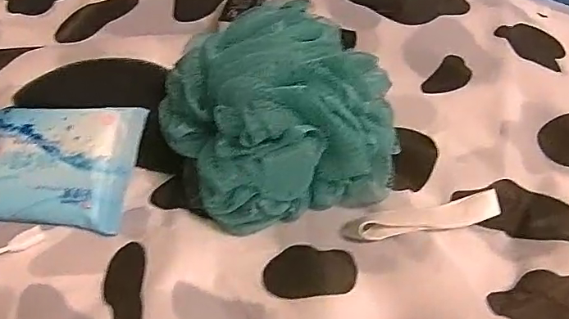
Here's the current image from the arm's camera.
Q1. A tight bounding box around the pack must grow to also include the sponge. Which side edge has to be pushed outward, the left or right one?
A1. right

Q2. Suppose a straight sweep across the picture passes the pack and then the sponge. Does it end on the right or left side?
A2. right

